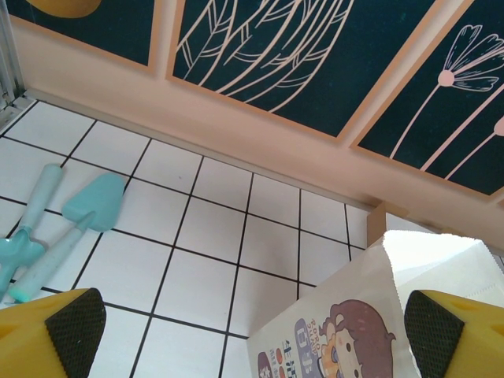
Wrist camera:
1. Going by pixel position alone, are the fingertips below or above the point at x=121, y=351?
above
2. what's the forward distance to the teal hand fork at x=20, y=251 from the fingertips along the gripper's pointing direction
~23.0 cm
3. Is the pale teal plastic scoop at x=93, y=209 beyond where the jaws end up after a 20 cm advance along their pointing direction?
yes
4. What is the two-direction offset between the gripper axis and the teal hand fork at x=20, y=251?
left by 28.1 cm and down by 15.9 cm
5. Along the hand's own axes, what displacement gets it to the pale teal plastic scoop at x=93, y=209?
left by 22.5 cm, down by 14.5 cm and forward by 30.9 cm
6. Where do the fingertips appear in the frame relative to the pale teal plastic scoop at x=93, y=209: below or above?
below
